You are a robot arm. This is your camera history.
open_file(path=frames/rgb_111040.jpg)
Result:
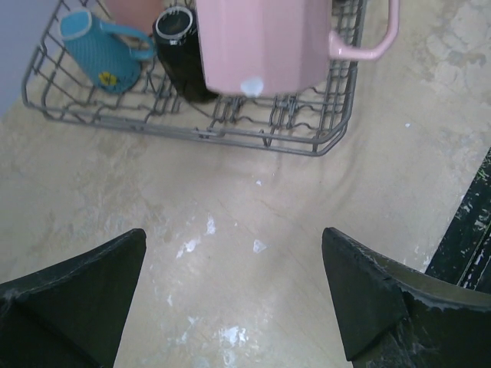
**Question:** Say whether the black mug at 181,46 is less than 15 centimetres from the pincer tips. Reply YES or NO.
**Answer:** NO.

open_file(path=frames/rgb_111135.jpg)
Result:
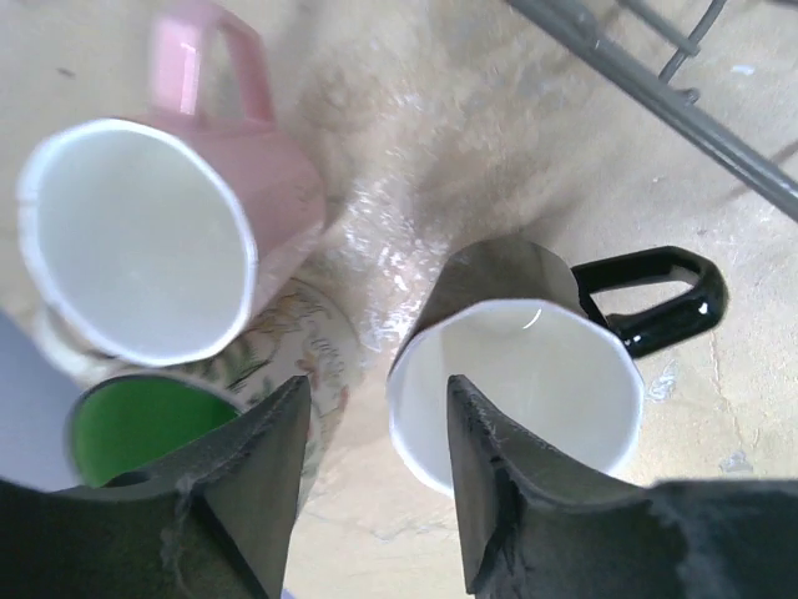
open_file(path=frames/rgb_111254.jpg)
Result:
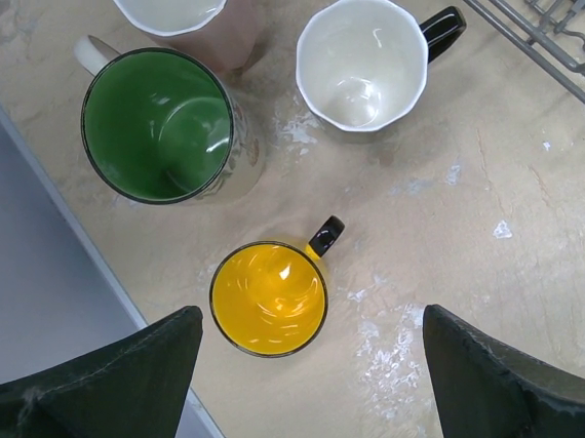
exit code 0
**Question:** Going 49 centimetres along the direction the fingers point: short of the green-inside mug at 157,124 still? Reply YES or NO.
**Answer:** NO.

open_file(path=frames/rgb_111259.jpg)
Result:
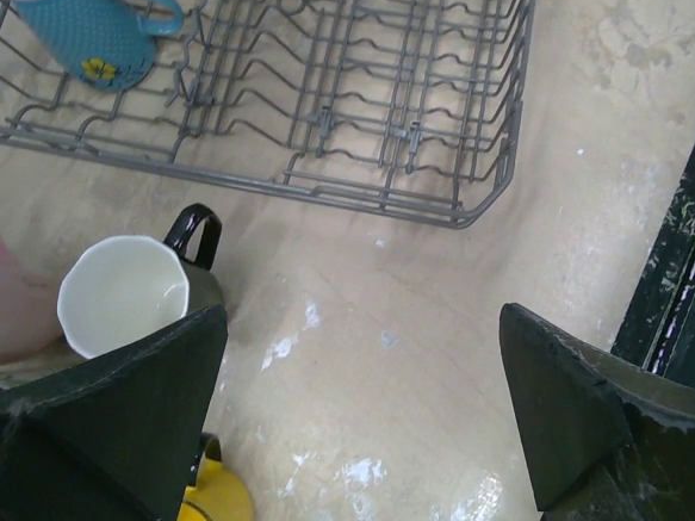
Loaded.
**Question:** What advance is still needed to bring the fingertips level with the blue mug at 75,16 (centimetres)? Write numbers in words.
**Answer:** Twenty-eight centimetres.

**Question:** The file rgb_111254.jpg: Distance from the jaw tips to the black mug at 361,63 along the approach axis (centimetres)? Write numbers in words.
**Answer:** Twenty-six centimetres.

